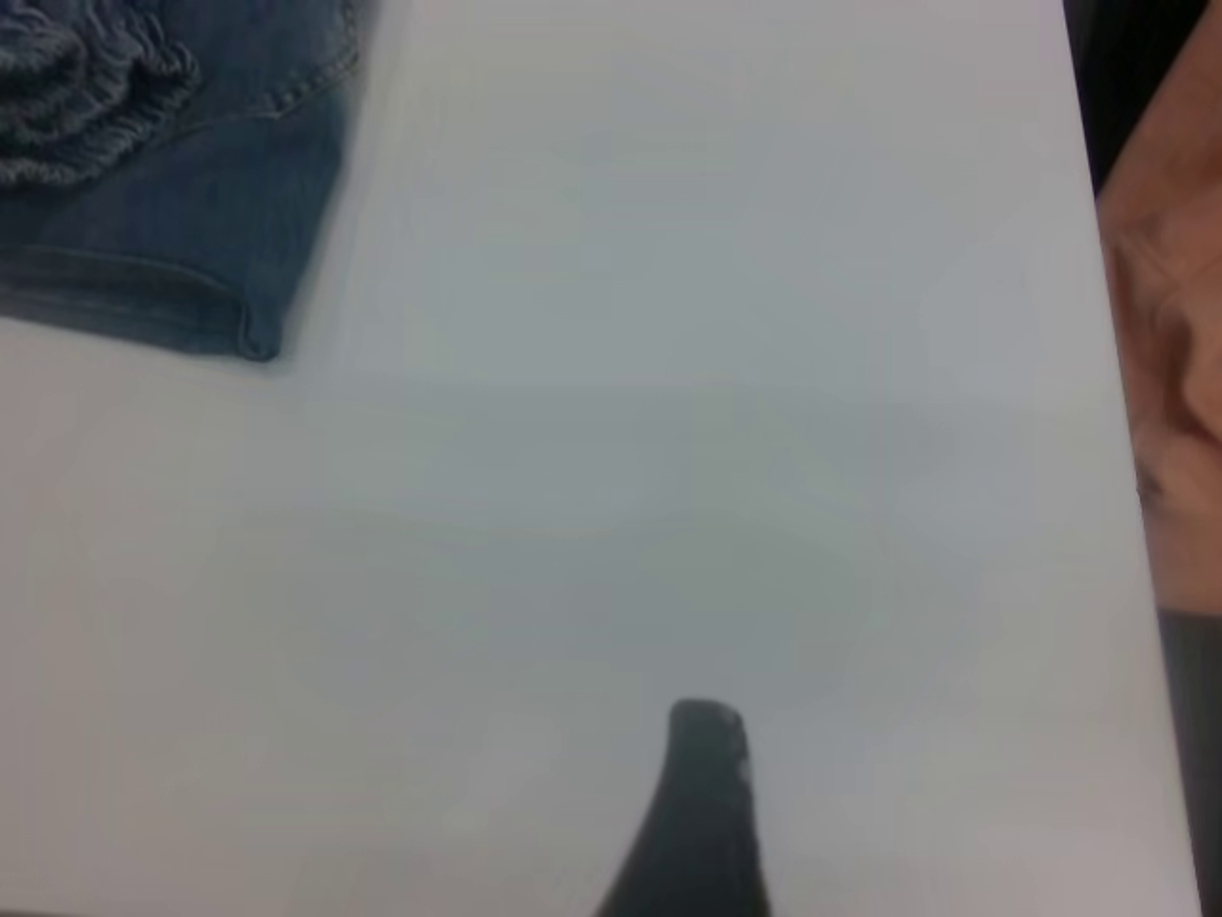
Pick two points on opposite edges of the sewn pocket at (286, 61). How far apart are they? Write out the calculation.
True size: about 6.9 cm
Edge pixels: (201, 66), (357, 57)
Apparent size = sqrt((357 - 201)^2 + (66 - 57)^2) = 156 px
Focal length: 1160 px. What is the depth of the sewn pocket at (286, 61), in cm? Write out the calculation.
Distance from the camera = focal length * true size / apparent size = 1160 * 6.9 / 156 = 51.3 cm
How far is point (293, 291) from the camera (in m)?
0.487
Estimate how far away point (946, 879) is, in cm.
39.5
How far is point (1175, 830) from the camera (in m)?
0.403
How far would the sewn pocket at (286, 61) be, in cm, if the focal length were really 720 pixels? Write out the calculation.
Distance from the camera = focal length * true size / apparent size = 720 * 6.9 / 156 = 31.8 cm
